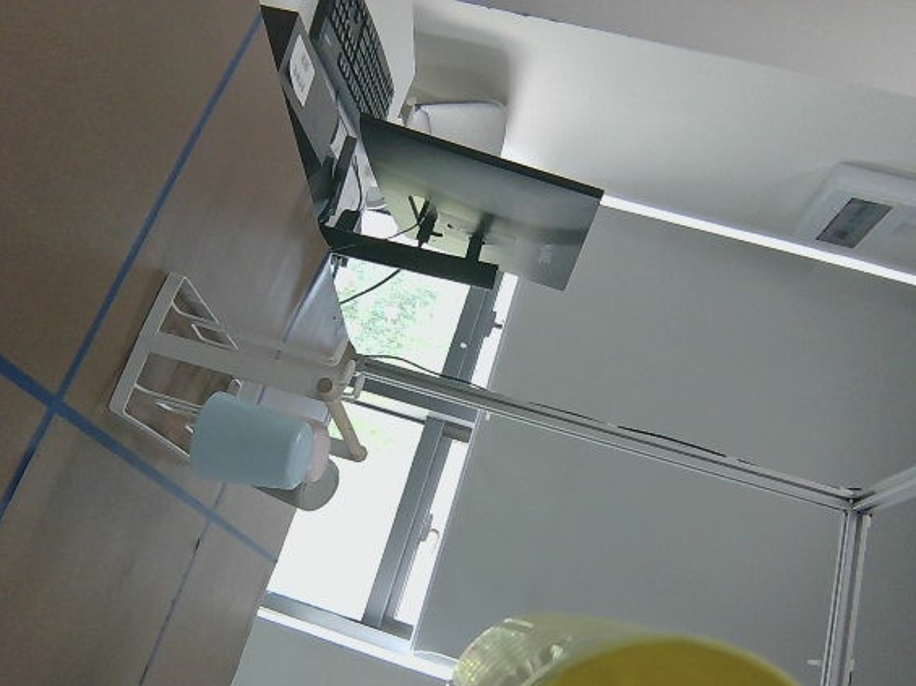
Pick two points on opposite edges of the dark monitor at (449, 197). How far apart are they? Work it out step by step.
Physical span: about 31.5 cm
Endpoints: (373, 172), (584, 241)
Span in pixels = sqrt((584 - 373)^2 + (241 - 172)^2) = 222 px
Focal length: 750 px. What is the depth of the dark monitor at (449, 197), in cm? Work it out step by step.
Depth = focal length * physical span / span in pixels = 750 * 31.5 / 222 = 106.4 cm
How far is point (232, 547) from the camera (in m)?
1.04
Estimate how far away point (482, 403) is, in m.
1.36
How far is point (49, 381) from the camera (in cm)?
53.6
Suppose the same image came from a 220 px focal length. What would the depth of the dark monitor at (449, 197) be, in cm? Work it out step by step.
Depth = focal length * physical span / span in pixels = 220 * 31.5 / 222 = 31.2 cm
